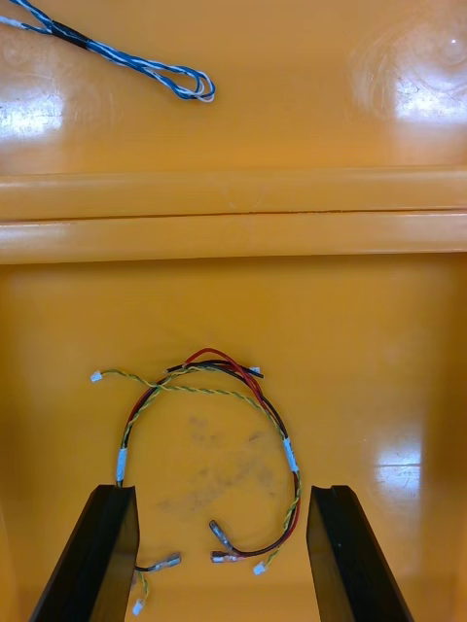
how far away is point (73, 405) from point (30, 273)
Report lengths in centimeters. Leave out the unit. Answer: 7.8
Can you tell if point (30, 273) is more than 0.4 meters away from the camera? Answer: no
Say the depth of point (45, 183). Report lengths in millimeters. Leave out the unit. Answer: 131
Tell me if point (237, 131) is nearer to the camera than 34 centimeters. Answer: yes
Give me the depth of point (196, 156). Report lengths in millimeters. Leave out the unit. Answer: 189
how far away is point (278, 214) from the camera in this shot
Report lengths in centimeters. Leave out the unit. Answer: 13.4
